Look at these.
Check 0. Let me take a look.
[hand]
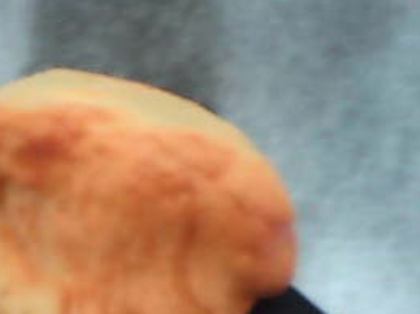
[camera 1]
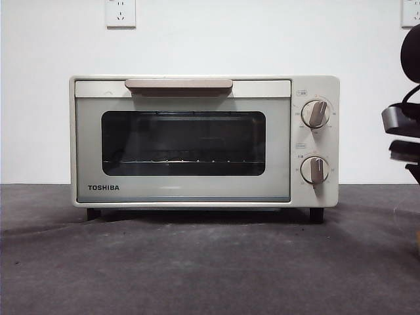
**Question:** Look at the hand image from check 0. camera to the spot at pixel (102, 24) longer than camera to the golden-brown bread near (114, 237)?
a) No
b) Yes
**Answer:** b)

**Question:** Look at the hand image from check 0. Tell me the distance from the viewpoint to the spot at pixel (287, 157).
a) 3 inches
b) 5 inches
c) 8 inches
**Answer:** b)

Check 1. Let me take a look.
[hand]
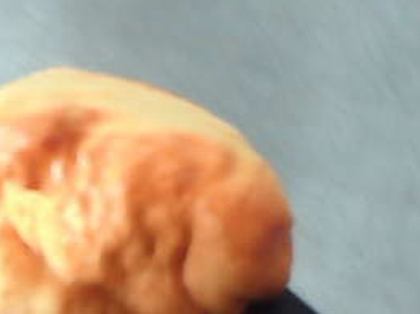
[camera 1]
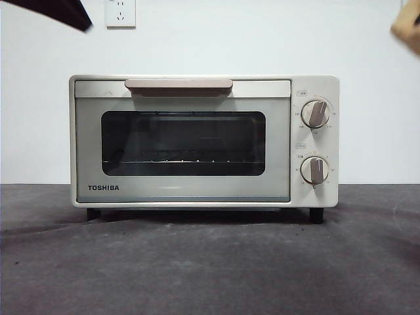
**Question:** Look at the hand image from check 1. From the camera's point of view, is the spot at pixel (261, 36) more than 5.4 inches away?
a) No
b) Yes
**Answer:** b)

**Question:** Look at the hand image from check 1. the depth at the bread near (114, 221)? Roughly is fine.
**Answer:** 3 inches

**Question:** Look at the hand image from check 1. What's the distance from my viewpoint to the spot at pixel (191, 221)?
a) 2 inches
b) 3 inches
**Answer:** b)

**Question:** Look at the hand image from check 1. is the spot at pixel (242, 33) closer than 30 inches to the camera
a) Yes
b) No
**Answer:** a)

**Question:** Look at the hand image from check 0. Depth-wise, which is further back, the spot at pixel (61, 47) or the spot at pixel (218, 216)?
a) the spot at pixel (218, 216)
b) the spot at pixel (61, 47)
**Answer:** b)

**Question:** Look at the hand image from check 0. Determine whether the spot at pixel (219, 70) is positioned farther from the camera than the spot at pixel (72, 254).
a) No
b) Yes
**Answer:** b)

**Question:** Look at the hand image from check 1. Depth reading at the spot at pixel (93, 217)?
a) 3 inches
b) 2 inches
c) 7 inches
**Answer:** a)

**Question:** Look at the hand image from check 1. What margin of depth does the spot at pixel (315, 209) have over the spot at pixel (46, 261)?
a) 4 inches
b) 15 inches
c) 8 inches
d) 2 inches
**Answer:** c)

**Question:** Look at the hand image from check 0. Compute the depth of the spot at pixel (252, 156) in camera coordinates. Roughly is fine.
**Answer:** 4 inches

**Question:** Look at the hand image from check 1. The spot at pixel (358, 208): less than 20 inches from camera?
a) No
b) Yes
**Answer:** b)

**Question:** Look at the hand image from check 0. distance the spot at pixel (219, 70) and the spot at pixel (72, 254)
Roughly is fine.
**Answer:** 2 inches

